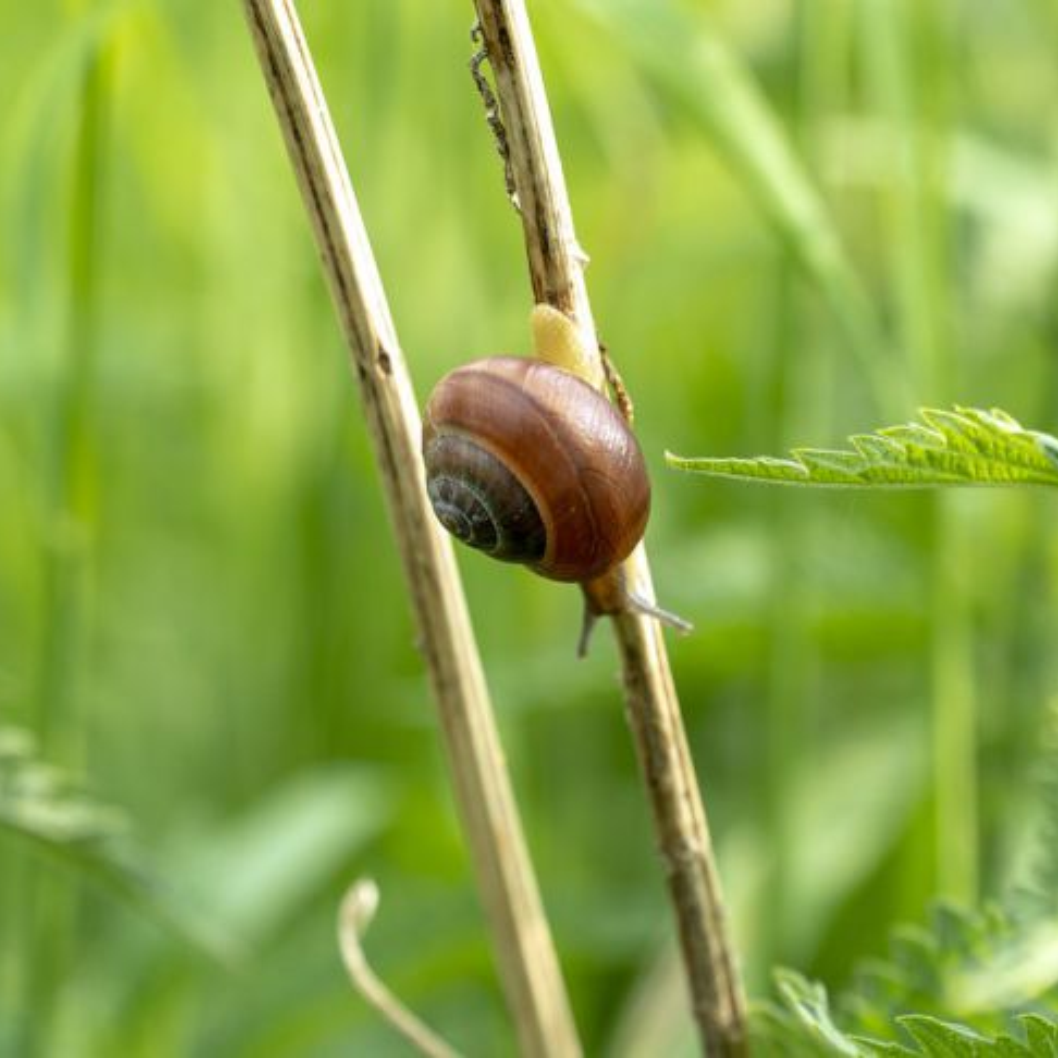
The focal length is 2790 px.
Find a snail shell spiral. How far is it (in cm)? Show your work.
Pixel: (534, 469)
Edges: (436, 386), (632, 549)
Apparent size = sqrt((632 - 436)^2 + (549 - 386)^2) = 255 px
Actual size ≈ 2.1 cm
Depth = focal length * actual size / apparent size = 2790 * 2.1 / 255 = 23.0 cm
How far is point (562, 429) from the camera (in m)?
0.231
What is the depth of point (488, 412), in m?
0.228
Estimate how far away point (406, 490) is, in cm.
22.8
